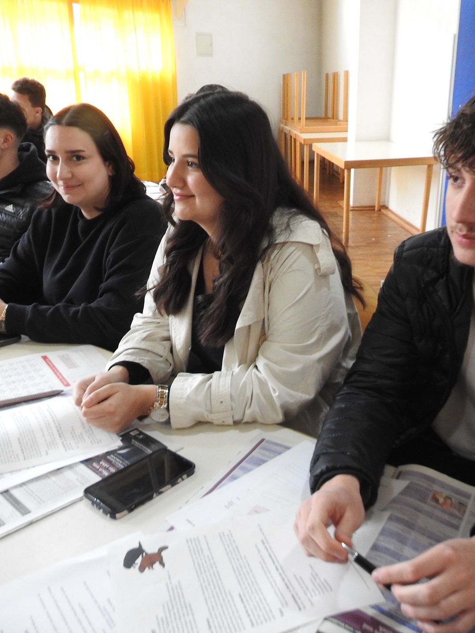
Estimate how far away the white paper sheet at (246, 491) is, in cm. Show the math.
Opposite edges: (168, 523), (314, 444)
Real size across the line of sight ≈ 23.9 cm
Size in pixels = √((314 − 168)² + (523 − 444)²) = 166 px
Focal length ≈ 560 px
Depth = focal length × real size ÷ size in pixels = 560 × 23.9 ÷ 166 = 80.6 cm
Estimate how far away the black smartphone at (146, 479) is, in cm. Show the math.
Opposite edges: (95, 507), (184, 457)
Real size across the line of sight ≈ 14.5 cm
Size in pixels = √((184 − 95)² + (507 − 457)²) = 102 px
Depth = focal length × real size ÷ size in pixels = 560 × 14.5 ÷ 102 = 79.6 cm
